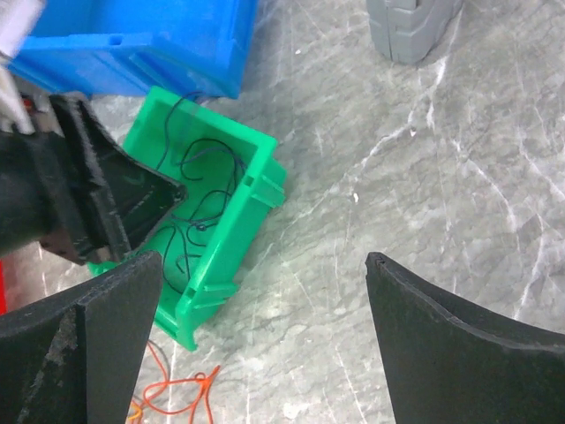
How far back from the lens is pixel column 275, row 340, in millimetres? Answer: Approx. 327 mm
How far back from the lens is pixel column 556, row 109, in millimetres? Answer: Approx. 298 mm
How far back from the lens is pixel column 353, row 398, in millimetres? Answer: Approx. 303 mm
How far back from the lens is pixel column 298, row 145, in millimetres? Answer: Approx. 351 mm
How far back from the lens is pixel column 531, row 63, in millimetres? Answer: Approx. 308 mm
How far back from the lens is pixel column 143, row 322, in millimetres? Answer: Approx. 128 mm
